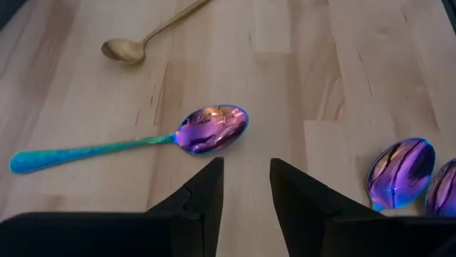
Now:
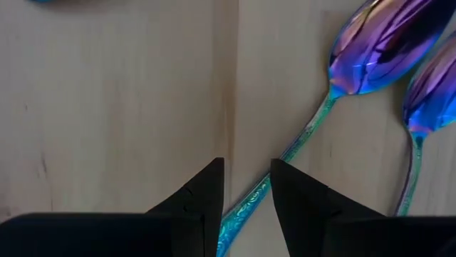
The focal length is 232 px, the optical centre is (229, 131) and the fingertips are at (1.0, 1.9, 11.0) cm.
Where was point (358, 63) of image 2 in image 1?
[388, 188]
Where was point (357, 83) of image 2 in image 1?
[391, 201]
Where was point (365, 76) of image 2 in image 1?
[395, 195]
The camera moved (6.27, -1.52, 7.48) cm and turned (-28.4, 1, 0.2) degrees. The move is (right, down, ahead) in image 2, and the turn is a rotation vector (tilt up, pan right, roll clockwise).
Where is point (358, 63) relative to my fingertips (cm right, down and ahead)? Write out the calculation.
Same point in image 1: (388, 188)
Lens distortion: small
With the camera's turn undone = (388, 188) rotated by (28.4, -1, -0.2) degrees = (383, 70)
Parallax in x = 383 - 358 = 25 px
Pixels from centre = 383 - 229 = 154 px
Depth = (focal length * move right - pixels from centre * move ahead) / parallax = (232 * 6.27 - 154 * 7.48) / 25 = (1454.64 - 1151.92) / 25 = 302.72 / 25 = 12.1 cm
Right of the camera = (x - centre x) * depth / focal length = (358 - 229) * 12.1 / 232 = 6.7 cm
Down from the camera = (y - centre y) * depth / focal length = (63 - 131) * 12.1 / 232 = -3.5 cm
Offset = (right, down, depth) - fingertips = (6.7, -3.5, 12.1) - (1.0, 1.9, 11.0) = (5.7, -5.4, 1.1) cm
Between the fingers? no
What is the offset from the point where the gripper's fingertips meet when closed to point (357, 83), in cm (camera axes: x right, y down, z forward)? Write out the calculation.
Same point in image 1: (391, 201)
Lens distortion: small, but the shift is too small to rely on once the turn is undone
Depth ≈ 11.9 cm
Right of the camera = (x - centre x) * depth / focal length = (357 - 229) * 11.9 / 232 = 6.6 cm
Down from the camera = (y - centre y) * depth / focal length = (83 - 131) * 11.9 / 232 = -2.5 cm
Offset = (right, down, depth) - fingertips = (6.6, -2.5, 11.9) - (1.0, 1.9, 11.0) = (5.6, -4.4, 0.9) cm
Between the fingers? no
